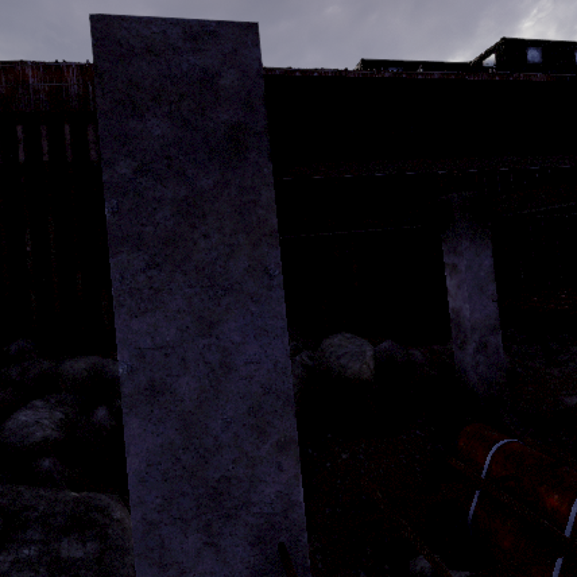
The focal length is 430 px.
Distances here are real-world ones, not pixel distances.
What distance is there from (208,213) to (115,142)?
0.40m

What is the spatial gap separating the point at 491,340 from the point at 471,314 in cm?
62

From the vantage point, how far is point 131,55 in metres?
1.50

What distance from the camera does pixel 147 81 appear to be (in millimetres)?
1513

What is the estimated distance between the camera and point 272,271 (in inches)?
64.9

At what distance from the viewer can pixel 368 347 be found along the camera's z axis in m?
8.31

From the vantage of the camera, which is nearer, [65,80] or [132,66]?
[132,66]

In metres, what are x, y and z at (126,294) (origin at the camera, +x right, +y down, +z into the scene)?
(-0.57, 0.02, 1.53)

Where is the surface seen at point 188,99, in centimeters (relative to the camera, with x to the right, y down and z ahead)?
(-37, -70, 155)

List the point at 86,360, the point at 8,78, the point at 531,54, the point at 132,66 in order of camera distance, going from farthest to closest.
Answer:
1. the point at 531,54
2. the point at 8,78
3. the point at 86,360
4. the point at 132,66

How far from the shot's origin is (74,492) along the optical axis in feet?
17.7

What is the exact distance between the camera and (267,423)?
5.47 ft

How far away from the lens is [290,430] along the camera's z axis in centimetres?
169

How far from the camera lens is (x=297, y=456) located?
1.70 m

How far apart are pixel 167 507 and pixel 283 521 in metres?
0.43

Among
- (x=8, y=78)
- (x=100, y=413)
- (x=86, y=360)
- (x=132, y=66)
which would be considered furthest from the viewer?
(x=8, y=78)

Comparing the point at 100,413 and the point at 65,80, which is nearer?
the point at 100,413

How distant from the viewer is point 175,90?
1537mm

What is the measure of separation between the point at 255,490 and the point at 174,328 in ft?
2.19

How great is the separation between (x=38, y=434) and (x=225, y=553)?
5850 millimetres

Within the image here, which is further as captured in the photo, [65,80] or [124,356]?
[65,80]

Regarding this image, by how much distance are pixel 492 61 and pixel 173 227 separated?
23.2 meters

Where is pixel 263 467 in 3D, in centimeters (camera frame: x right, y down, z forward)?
(-9, 65, 167)
